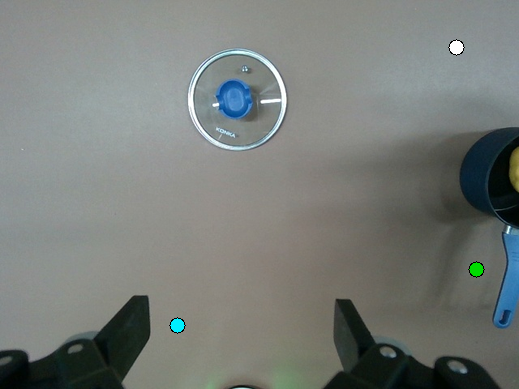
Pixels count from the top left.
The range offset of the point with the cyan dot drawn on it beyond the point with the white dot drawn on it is thirteen centimetres.
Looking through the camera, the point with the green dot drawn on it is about sixty-one centimetres away.
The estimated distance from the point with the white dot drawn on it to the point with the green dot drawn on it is forty-two centimetres.
